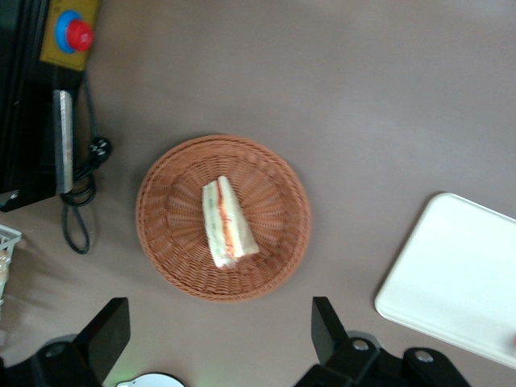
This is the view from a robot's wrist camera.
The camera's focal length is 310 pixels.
Question: Where in 3D space is the sandwich, relative to the camera? Use the camera axes x forward, y left, z up and give the answer in inches.
Answer: 18.9, 1.9, -1.6

